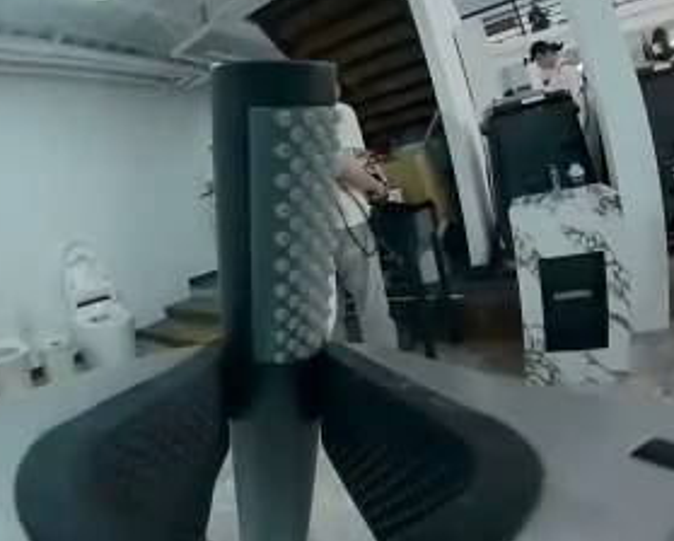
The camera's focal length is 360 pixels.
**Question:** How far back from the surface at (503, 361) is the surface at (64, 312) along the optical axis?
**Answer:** approximately 0.98 m

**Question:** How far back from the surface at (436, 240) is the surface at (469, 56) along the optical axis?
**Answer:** approximately 1.06 m

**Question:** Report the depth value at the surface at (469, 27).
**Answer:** approximately 4.26 m

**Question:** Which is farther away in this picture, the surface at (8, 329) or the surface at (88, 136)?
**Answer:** the surface at (88, 136)

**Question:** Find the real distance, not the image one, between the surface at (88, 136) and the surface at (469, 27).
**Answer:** approximately 5.67 m

